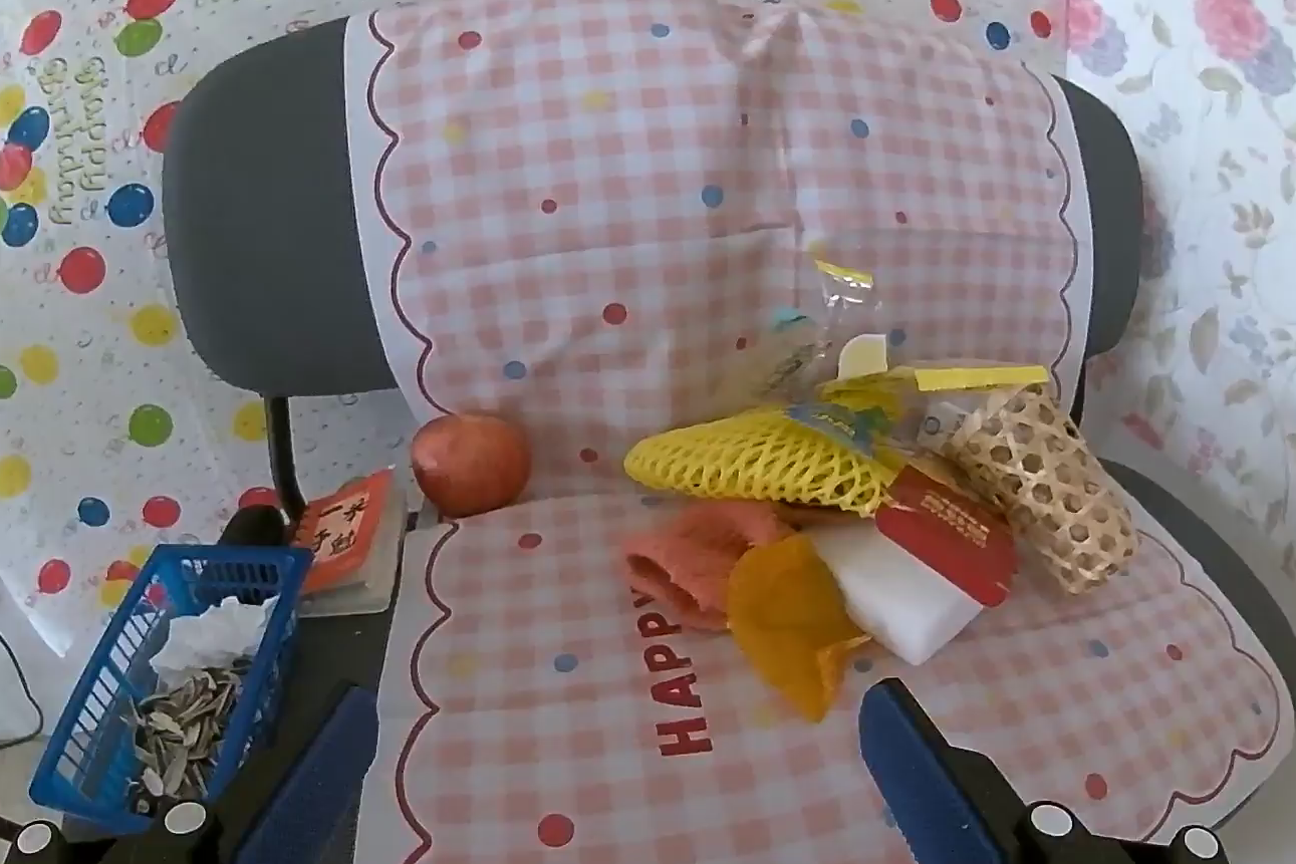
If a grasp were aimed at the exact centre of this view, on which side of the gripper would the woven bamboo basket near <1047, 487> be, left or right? right
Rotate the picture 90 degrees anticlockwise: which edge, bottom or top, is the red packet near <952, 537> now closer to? top
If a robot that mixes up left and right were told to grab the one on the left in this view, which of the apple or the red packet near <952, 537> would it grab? the red packet
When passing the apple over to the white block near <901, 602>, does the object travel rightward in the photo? yes
